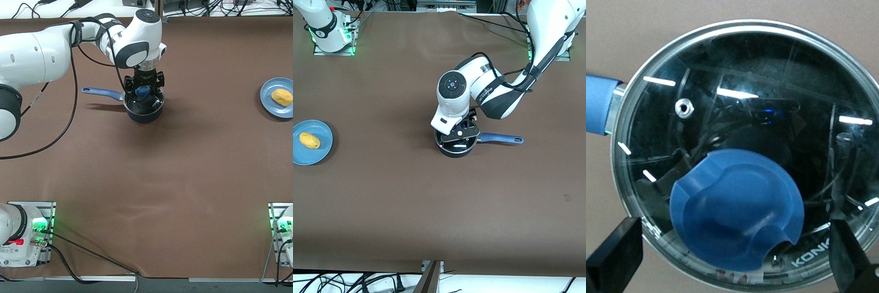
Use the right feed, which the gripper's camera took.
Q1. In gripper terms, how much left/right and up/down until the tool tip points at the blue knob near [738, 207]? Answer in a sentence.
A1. The offset is 0.002 m right and 0.017 m up.

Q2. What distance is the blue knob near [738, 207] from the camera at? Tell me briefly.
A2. Approximately 0.144 m.

